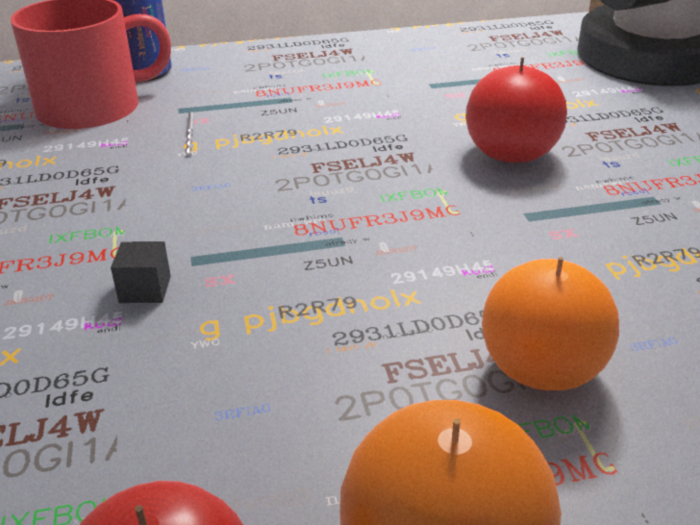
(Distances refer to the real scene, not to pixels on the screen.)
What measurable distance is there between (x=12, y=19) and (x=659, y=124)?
1.746ft

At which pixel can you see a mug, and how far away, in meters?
[83, 60], 0.626 meters

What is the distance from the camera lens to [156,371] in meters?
0.423

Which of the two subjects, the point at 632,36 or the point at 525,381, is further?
the point at 632,36

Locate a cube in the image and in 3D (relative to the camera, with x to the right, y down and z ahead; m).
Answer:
(140,272), at (-0.121, 0.006, 0.456)

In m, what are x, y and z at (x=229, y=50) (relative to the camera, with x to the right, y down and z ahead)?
(-0.122, -0.214, 0.795)

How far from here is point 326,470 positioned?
368mm

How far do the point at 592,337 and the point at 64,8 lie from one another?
0.536 meters

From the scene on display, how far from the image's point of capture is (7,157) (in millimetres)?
618

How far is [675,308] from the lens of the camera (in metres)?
0.460

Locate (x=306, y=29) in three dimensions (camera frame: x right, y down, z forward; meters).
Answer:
(-0.059, -0.312, 1.053)

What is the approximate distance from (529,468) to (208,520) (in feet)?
0.374

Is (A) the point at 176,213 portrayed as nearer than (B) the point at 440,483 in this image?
No

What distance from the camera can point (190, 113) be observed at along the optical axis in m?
0.666

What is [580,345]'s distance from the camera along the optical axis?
37.0 cm

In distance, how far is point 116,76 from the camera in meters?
0.652

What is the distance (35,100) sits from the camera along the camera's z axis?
0.655 metres

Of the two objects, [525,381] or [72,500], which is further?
[525,381]

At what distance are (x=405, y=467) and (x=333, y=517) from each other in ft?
0.280
